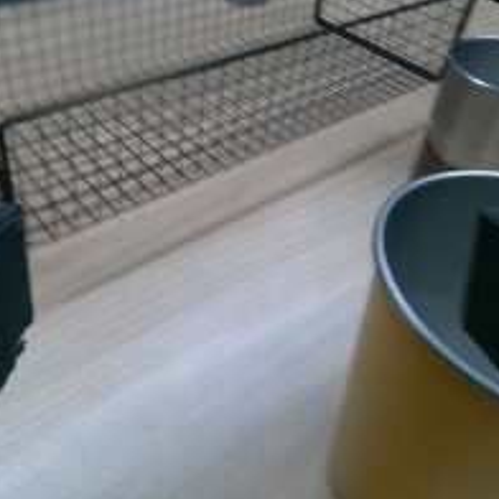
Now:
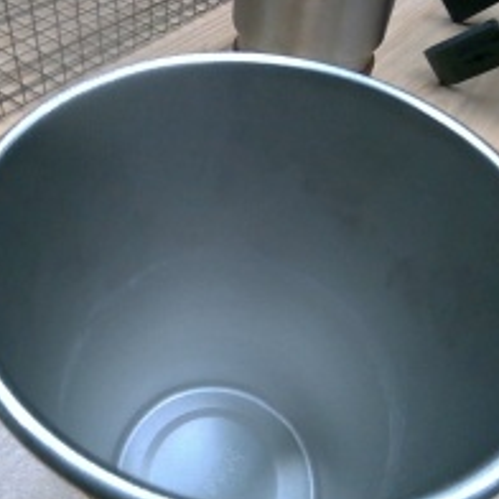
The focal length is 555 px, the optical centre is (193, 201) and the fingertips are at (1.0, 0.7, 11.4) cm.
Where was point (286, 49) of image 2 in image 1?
[477, 151]
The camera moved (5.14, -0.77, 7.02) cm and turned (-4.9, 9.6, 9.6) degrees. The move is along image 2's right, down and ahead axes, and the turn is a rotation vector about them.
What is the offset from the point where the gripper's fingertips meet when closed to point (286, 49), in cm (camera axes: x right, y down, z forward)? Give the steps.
In image 1: (477, 151)
Lens distortion: small
Without the rotation = (477, 151) rotated by (4.9, -9.6, -9.6) degrees = (356, 71)
Parallax in x = 356 - 286 = 70 px
Pixels from centre = 356 - 193 = 163 px
Depth = (focal length · move right - pixels from centre · move ahead) / parallax = (555 · 5.14 - 163 · 7.02) / 70 = (2852.7 - 1144.26) / 70 = 1708.44 / 70 = 24.4 cm
Right of the camera = (x - centre x) · depth / focal length = (286 - 193) · 24.4 / 555 = 4.1 cm
Down from the camera = (y - centre y) · depth / focal length = (49 - 201) · 24.4 / 555 = -6.7 cm
Offset = (right, down, depth) - fingertips = (4.1, -6.7, 24.4) - (1.0, 0.7, 11.4) = (3.1, -7.4, 13.0) cm
Is that point where the fingertips would close? no
